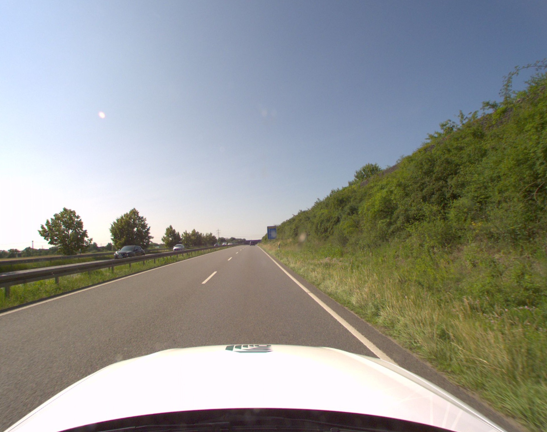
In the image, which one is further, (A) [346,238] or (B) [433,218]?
(A) [346,238]

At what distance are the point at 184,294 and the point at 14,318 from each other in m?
3.73

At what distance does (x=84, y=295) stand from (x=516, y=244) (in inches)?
467

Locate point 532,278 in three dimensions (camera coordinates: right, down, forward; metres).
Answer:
(5.18, 1.28, 6.17)

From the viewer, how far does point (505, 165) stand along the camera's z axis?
8.24 meters

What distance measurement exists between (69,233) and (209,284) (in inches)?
1285

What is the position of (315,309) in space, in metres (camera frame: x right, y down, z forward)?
(0.90, 2.06, 6.21)

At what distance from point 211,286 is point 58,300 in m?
4.33

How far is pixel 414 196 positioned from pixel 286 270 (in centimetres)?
646

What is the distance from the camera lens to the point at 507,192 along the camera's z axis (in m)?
8.05

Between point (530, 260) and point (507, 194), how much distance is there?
178 centimetres

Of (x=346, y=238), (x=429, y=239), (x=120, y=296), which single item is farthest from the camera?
(x=346, y=238)

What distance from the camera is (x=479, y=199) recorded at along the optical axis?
9.97 meters

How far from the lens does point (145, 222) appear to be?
49.5 meters

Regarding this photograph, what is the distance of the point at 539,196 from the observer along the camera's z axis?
7954 millimetres

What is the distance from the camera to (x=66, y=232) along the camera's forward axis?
3088 cm

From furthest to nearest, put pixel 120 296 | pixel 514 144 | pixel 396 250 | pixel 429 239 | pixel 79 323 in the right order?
pixel 396 250
pixel 429 239
pixel 514 144
pixel 120 296
pixel 79 323

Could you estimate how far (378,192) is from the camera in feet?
49.3

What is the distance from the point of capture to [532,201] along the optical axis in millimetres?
8341

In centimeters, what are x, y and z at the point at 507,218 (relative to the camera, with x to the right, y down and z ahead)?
(634, 10, 844)

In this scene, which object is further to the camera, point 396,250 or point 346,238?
point 346,238

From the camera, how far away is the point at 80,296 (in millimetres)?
7401

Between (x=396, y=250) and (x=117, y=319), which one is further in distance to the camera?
(x=396, y=250)
